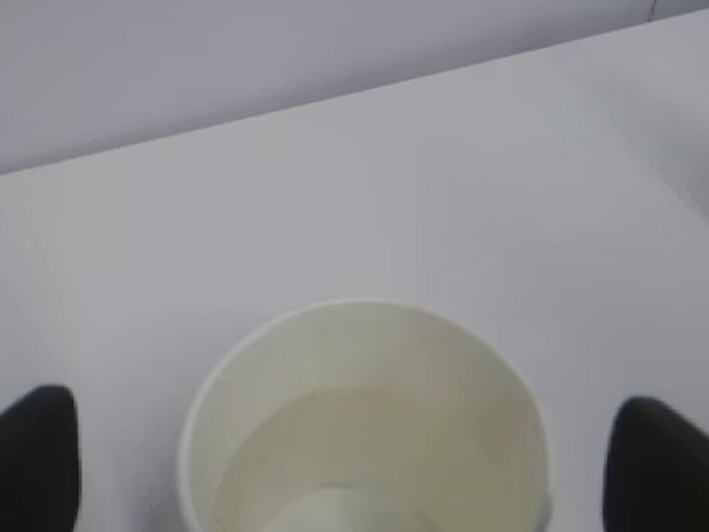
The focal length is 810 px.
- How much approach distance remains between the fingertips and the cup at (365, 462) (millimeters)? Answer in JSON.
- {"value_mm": 81}
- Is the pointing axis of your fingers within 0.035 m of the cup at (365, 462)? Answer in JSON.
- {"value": false}
